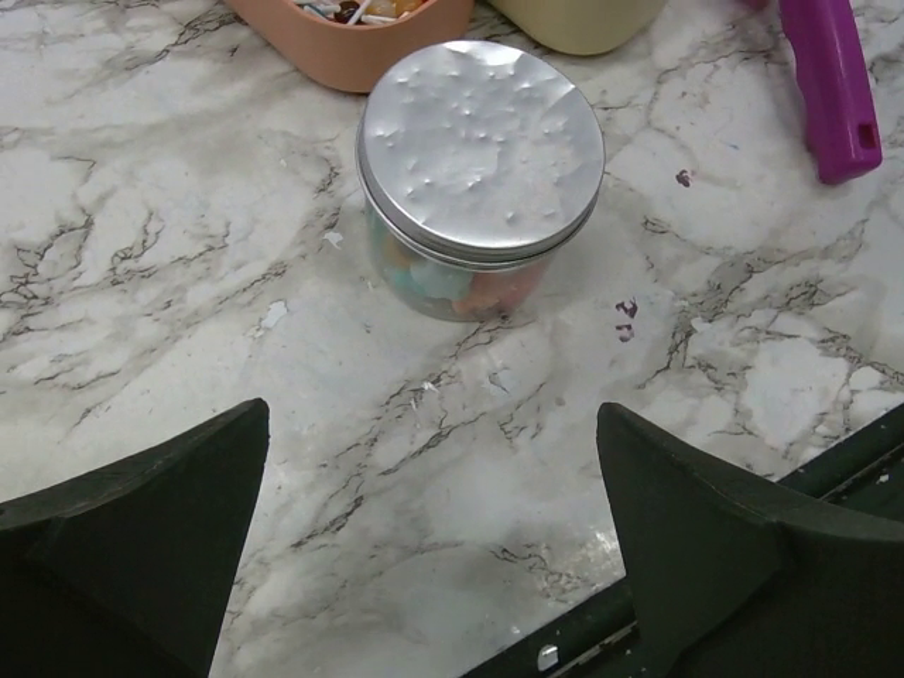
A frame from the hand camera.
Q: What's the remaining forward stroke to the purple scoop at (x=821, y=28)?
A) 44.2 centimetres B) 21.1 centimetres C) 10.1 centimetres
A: B
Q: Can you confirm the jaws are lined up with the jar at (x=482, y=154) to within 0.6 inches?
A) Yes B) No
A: B
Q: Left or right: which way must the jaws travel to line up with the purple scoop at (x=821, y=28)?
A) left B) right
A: B
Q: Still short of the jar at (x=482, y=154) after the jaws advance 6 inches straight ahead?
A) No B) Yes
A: A
